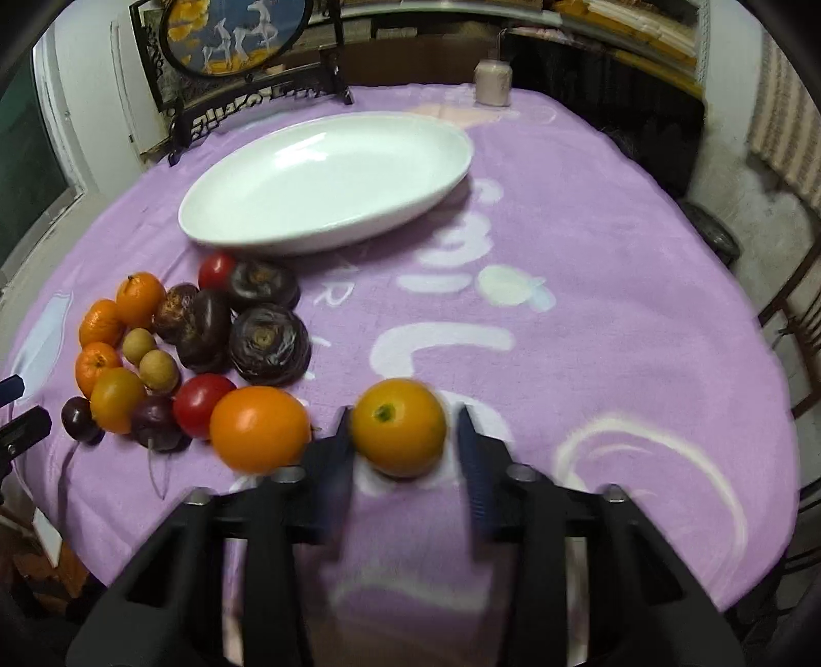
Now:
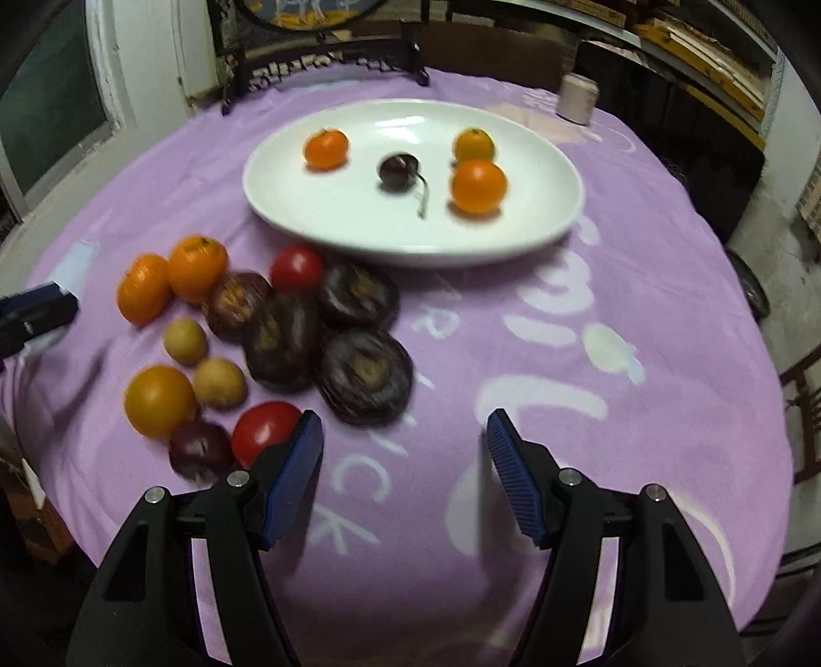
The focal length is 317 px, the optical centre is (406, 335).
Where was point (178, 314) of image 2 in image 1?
[133, 330]
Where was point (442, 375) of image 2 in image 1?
[339, 335]
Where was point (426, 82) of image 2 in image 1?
[351, 101]
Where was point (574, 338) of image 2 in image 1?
[470, 281]
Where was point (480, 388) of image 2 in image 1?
[375, 340]
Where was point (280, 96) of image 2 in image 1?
[219, 139]
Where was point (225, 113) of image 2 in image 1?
[172, 164]
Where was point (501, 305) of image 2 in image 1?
[397, 269]
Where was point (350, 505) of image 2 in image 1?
hidden
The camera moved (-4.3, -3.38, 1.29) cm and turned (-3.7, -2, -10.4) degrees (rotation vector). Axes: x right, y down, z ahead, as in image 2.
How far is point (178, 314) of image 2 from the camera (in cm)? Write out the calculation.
Same point in image 1: (133, 330)
Lens distortion: too large to triangulate
Depth: about 15.3 cm
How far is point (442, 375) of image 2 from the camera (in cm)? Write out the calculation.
Same point in image 1: (339, 335)
Lens distortion: small
Without the rotation = (339, 335) rotated by (3.7, 2, 10.4) degrees = (353, 304)
Disparity in x = 353 - 442 = -89 px
Pixels from centre = 353 - 406 = -53 px
Depth = (focal length * move right - pixels from centre * move ahead) / disparity = (317 * (-4.3) - (-53) * 1.29) / (-89) = (-1363.1 - (-68.37)) / (-89) = -1294.73 / (-89) = 14.5 cm
